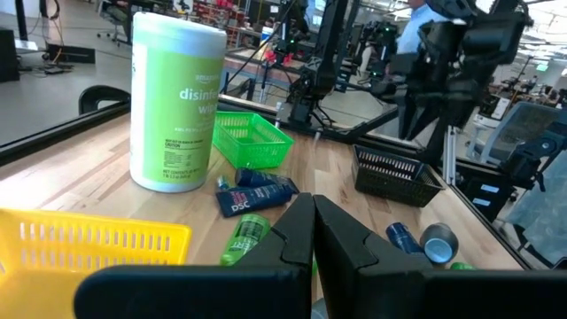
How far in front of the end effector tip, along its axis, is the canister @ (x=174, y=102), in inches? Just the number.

9.6

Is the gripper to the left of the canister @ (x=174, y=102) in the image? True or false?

false

